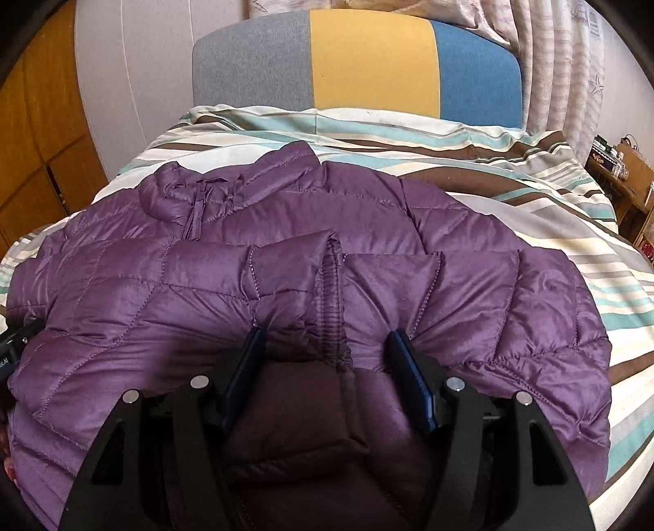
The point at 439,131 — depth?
23.6 in from the camera.
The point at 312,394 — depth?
3.2 in from the camera.
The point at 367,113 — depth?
23.1 in from the camera.
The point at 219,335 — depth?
4.3 in from the camera.
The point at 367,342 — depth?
4.4 in from the camera.
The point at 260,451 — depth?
2.4 in from the camera.
